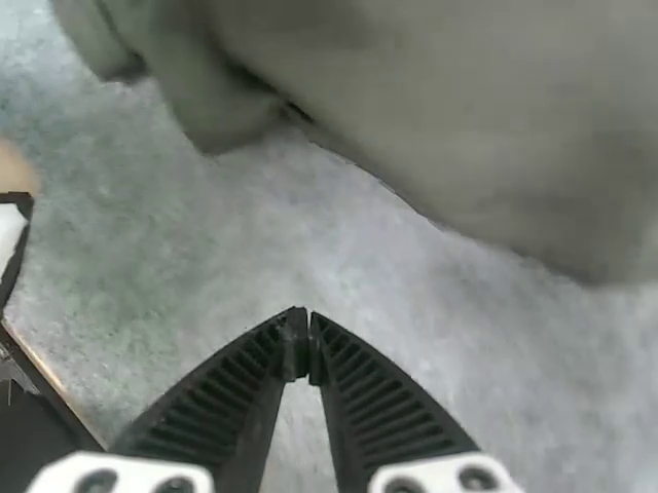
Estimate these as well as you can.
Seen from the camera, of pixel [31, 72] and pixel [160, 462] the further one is pixel [31, 72].
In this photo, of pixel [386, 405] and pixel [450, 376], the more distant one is pixel [450, 376].
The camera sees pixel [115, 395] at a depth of 23.0 cm.
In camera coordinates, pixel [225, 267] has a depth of 21.4 cm.
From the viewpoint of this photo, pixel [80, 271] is 21.0 cm away.
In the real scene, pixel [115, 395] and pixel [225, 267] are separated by 8.8 cm, point to point.
